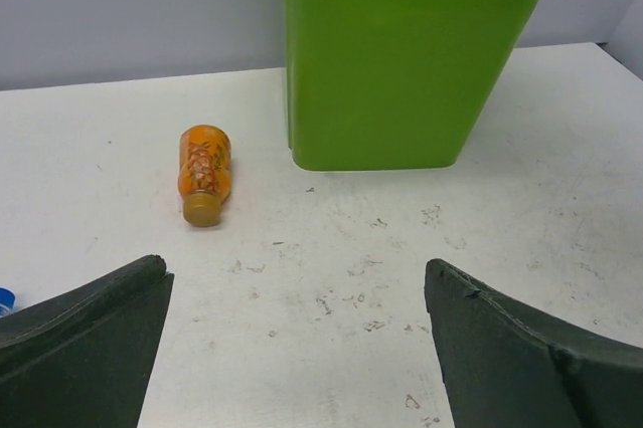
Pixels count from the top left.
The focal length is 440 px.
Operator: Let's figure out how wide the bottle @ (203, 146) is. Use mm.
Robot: 57 mm
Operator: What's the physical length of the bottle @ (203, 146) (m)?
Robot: 0.121 m
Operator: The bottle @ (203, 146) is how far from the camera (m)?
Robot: 0.498 m
